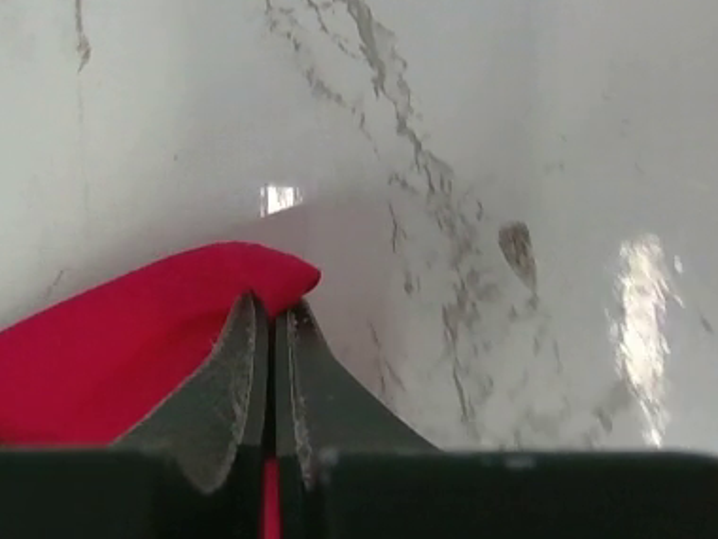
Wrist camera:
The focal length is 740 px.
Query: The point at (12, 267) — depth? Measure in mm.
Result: 204mm
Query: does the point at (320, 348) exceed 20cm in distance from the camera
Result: no
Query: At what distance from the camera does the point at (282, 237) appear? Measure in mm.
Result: 184mm
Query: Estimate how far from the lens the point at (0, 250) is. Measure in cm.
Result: 20.3cm
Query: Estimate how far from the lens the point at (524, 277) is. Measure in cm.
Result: 17.4cm
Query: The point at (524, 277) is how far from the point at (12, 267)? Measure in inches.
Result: 5.5in
